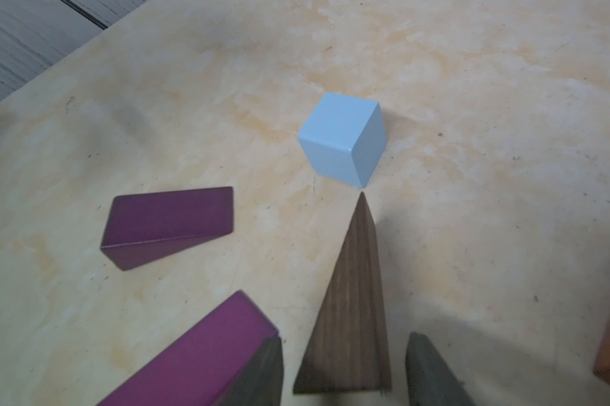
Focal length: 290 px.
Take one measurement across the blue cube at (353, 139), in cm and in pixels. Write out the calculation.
Real size ~ 4.2 cm
Endpoints: (305, 122), (384, 150)
Size in the image = sqrt((384 - 305)**2 + (150 - 122)**2) = 84 px
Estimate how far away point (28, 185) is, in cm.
21.9
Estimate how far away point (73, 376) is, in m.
0.130
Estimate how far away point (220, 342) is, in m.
0.108
